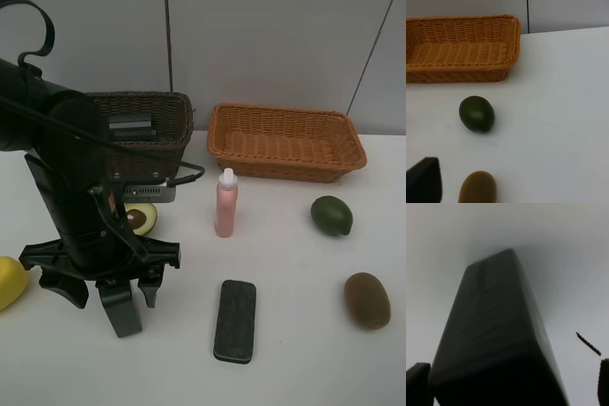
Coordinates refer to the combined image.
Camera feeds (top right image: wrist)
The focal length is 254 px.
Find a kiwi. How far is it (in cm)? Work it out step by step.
Position in the image: (477, 187)
Endpoints: (461, 186), (496, 186)
Span in pixels = 496 - 461 = 35 px
Actual span ≈ 4.9 cm
Distance from the camera = focal length * actual span / span in pixels = 254 * 4.9 / 35 = 35.6 cm
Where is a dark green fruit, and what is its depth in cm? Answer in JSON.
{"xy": [475, 114], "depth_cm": 42.9}
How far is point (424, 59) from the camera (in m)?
0.63
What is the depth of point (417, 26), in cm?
65.7
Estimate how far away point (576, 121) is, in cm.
47.4
